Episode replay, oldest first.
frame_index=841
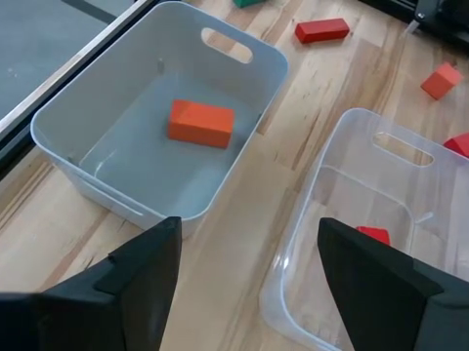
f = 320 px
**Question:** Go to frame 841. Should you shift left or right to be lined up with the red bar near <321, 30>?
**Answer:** right

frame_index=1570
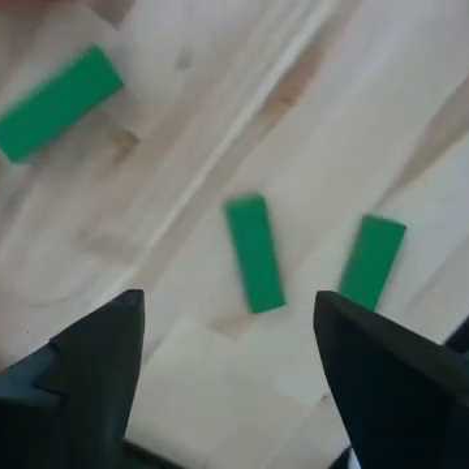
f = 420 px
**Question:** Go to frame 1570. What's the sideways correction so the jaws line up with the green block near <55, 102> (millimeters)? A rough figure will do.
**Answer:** 86 left

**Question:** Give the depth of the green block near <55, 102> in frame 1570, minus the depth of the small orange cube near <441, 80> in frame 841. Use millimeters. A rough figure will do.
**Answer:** -197

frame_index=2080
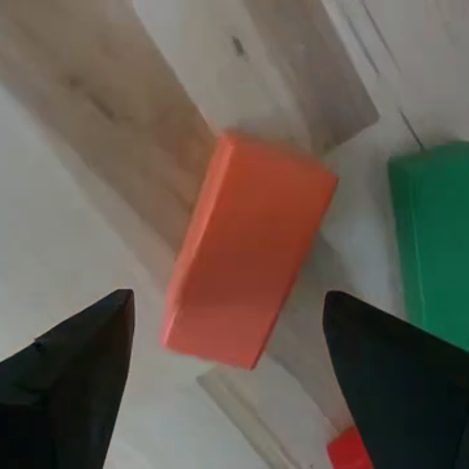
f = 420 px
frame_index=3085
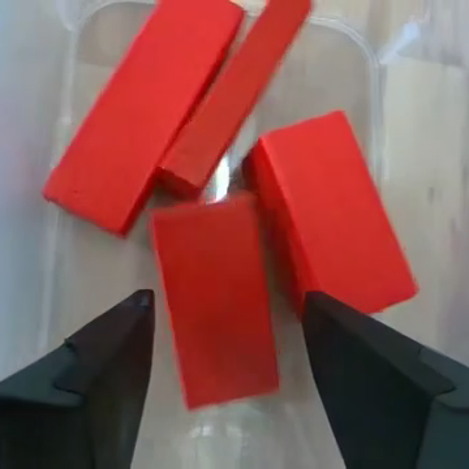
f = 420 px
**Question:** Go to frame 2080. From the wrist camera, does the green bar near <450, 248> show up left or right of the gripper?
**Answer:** right

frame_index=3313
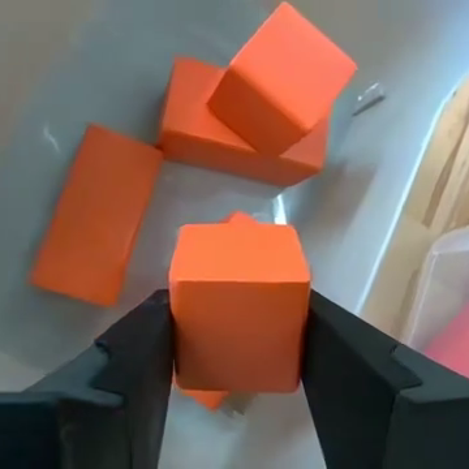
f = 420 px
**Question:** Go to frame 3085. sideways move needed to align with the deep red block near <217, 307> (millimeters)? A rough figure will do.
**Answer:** 5 left

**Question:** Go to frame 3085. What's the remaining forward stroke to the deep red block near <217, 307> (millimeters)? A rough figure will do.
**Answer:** 9

